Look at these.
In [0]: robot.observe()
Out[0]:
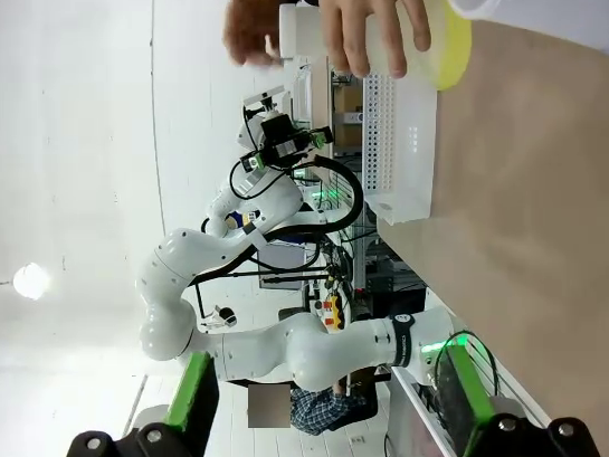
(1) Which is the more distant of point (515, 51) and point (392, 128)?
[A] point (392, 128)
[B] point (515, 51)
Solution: A
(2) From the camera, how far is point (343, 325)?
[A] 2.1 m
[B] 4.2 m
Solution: A
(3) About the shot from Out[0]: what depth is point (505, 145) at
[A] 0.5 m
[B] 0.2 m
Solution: A
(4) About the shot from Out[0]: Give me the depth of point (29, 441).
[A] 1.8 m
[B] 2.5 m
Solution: B
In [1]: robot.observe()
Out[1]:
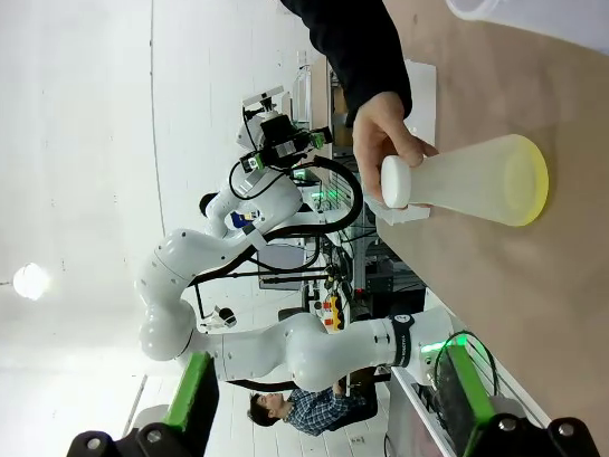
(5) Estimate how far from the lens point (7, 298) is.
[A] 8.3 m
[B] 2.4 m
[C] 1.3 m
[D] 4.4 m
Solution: D
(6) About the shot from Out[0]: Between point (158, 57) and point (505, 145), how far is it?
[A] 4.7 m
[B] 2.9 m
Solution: A
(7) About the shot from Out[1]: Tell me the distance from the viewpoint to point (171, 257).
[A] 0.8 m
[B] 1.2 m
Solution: A
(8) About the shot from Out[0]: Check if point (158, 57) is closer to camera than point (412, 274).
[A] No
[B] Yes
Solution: A
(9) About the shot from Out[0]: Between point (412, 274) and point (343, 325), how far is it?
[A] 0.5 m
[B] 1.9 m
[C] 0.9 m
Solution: A
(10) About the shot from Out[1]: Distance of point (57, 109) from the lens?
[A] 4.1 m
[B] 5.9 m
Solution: A
